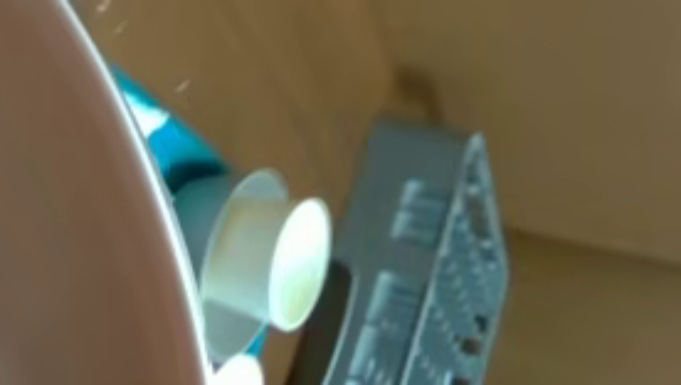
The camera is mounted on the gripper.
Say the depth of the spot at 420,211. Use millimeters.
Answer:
about 791 millimeters
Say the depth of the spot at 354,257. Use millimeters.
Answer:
about 783 millimeters
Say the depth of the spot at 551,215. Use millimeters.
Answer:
about 1149 millimeters
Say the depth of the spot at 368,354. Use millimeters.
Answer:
about 747 millimeters
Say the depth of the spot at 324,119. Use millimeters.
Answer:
about 701 millimeters
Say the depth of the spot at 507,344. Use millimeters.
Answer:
about 1194 millimeters
